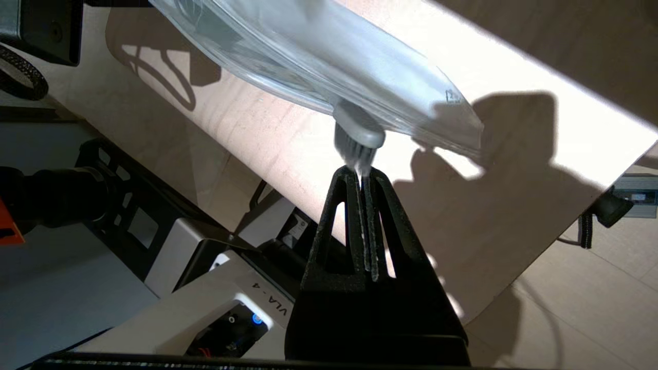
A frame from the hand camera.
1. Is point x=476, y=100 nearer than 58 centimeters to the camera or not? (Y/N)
Y.
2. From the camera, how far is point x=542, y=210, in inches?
8.9
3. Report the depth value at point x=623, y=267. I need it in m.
0.837
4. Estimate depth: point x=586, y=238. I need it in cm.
83.4
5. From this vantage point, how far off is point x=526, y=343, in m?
0.964
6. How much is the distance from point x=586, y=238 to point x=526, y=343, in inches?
14.3
